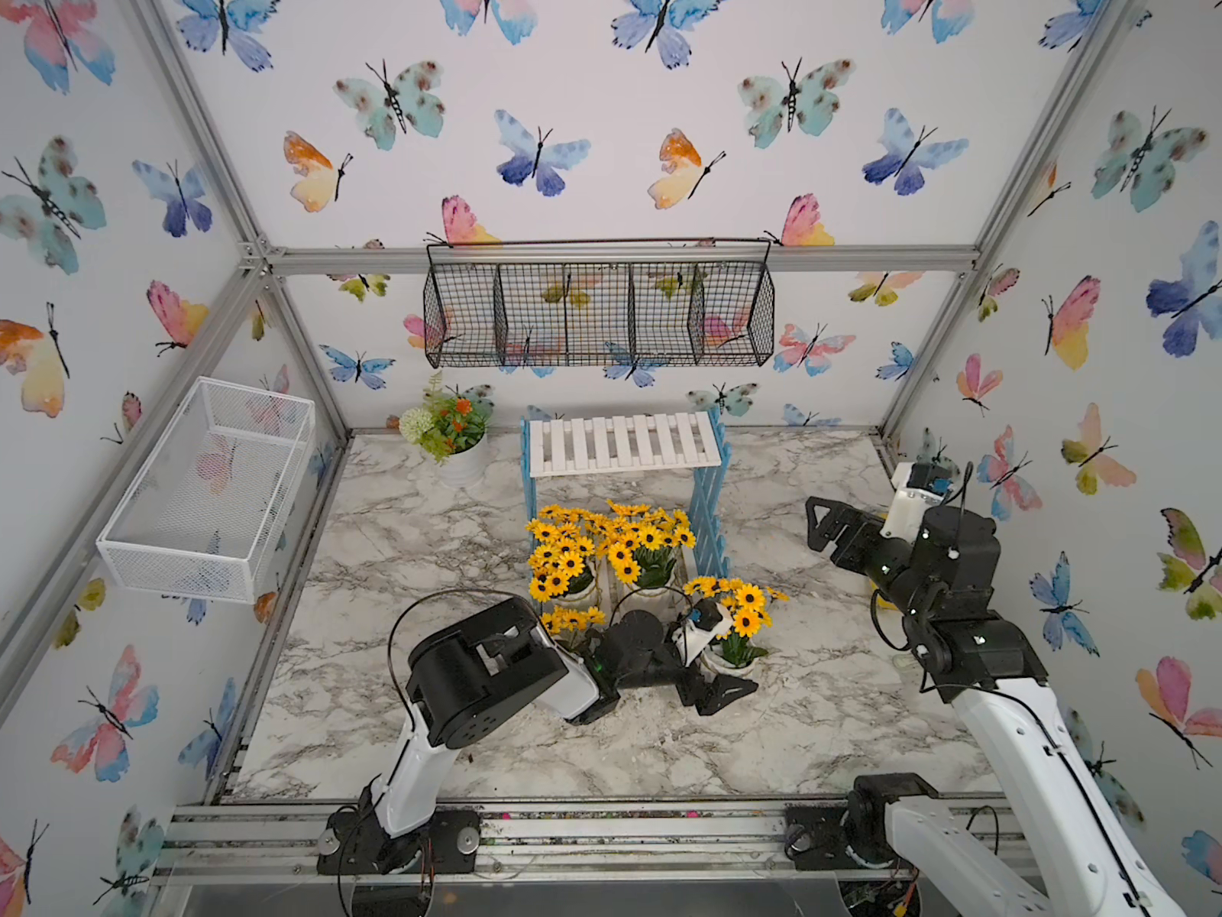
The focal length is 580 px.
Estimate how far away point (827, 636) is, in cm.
94.3
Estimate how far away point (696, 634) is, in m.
0.756
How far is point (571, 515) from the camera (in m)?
0.884
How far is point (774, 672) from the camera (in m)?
0.902
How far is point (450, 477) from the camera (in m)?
1.147
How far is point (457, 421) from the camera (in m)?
0.996
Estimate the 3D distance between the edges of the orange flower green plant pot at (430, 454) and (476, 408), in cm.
11.4
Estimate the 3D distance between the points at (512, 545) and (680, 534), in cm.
34.0
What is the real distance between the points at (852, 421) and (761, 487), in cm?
30.4
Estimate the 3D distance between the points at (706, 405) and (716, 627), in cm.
59.7
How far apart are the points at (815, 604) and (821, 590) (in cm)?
2.9
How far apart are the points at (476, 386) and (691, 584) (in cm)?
64.7
